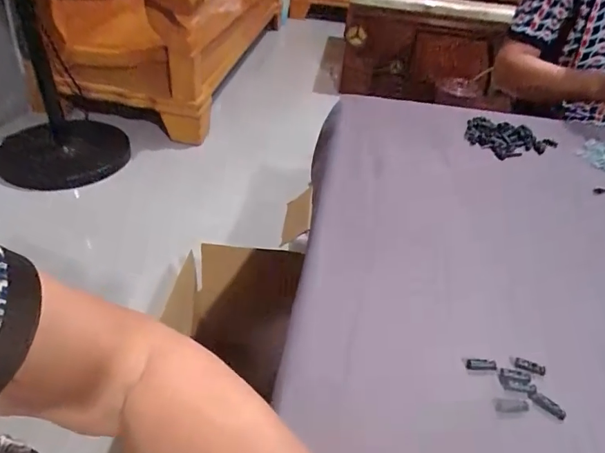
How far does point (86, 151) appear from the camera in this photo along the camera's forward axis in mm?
1525

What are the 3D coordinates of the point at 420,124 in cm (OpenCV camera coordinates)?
(23.0, -19.8, 84.5)

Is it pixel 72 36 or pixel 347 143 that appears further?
pixel 72 36

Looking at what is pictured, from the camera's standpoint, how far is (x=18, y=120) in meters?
1.514

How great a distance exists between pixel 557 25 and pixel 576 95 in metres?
0.165

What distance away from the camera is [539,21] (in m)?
0.982

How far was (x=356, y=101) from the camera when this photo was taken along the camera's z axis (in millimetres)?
867

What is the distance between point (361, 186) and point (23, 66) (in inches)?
47.35

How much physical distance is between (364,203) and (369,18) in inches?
61.57

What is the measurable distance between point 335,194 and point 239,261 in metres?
0.320

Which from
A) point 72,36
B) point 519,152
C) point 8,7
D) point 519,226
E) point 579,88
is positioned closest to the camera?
point 519,226

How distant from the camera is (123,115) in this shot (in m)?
1.724

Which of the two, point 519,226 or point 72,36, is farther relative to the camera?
point 72,36

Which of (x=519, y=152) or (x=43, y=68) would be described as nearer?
(x=519, y=152)

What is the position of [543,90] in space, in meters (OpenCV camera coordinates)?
(0.575, -0.324, 1.035)

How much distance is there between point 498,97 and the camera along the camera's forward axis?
1.116m

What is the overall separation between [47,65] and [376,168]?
1.154 metres

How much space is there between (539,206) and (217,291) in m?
0.589

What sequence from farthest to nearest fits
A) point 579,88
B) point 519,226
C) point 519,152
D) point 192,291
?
point 579,88 > point 192,291 > point 519,152 > point 519,226

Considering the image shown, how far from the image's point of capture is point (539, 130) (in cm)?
81.4

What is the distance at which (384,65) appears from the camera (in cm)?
266.7

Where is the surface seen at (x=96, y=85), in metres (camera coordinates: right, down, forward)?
(-0.782, -0.534, 1.645)

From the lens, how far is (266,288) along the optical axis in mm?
826
